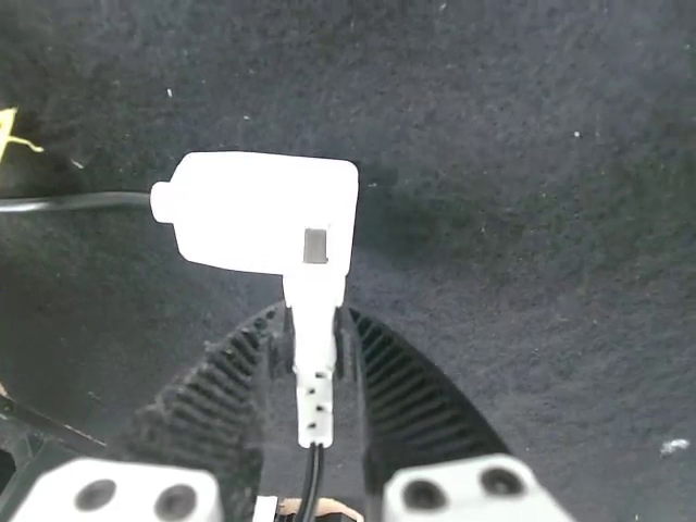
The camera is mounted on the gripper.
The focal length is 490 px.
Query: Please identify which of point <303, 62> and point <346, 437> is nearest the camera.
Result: Point <303, 62>.
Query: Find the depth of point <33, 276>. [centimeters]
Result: 17.6 cm.
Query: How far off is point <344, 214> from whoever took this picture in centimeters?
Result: 13.3 cm.
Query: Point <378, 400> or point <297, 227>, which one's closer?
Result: Point <378, 400>.
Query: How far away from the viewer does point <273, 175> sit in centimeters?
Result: 13.2 cm.
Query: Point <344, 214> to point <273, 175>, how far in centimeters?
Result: 2.2 cm.
